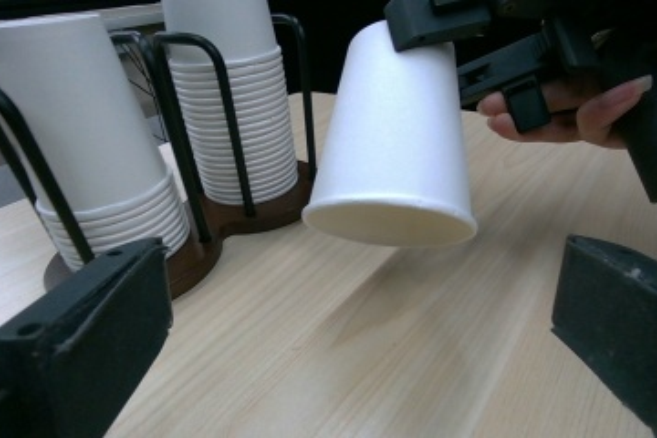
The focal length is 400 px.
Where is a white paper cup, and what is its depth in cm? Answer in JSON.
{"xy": [391, 194], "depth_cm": 14.8}
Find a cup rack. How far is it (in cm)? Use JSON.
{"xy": [221, 221], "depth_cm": 27.2}
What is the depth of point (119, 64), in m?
0.203
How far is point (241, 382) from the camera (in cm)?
17.7
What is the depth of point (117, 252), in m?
0.079
